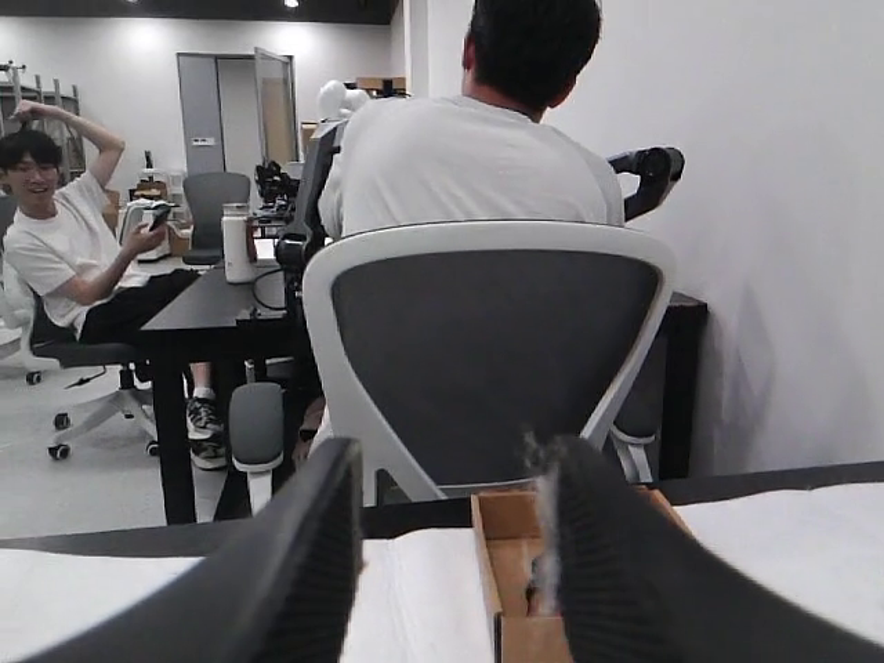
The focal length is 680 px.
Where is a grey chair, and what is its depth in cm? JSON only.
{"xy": [491, 359], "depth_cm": 78.7}
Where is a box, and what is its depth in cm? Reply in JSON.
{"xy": [507, 515], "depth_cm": 56.1}
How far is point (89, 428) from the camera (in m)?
2.677
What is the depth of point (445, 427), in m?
0.818
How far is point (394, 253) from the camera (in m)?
0.713
